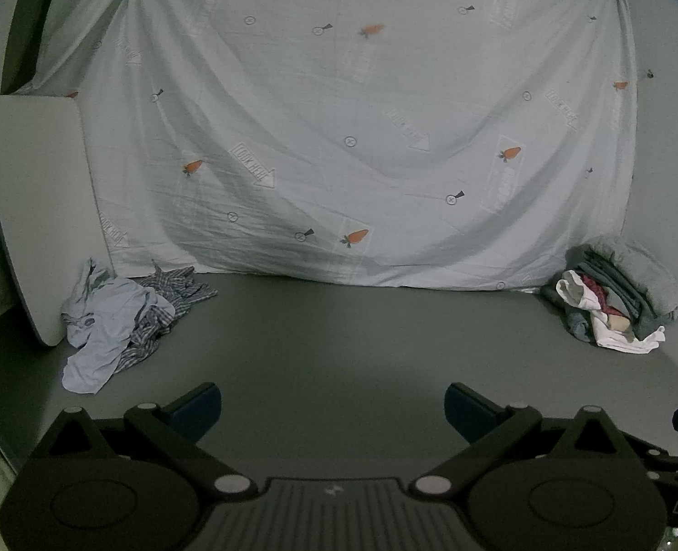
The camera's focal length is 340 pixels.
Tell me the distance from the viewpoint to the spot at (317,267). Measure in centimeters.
87.6

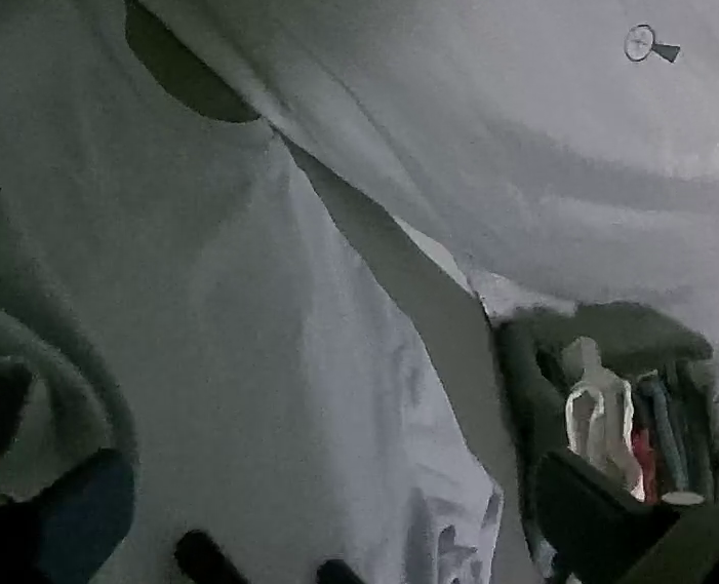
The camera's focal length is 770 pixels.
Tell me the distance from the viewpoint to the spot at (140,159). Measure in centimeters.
42.3

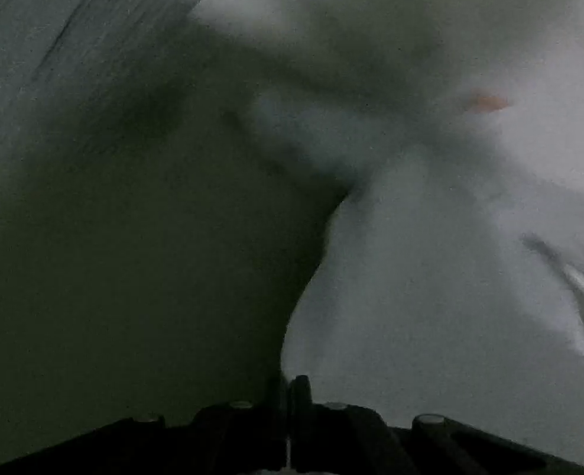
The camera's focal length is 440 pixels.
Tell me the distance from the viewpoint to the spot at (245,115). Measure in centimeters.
51.0

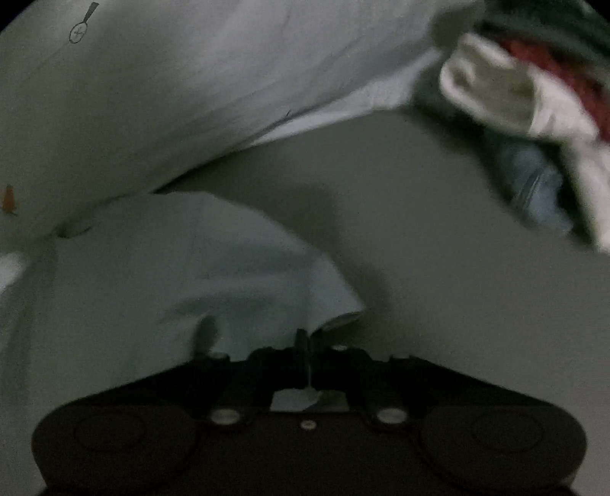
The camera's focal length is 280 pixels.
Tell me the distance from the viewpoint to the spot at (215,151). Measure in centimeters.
36.5

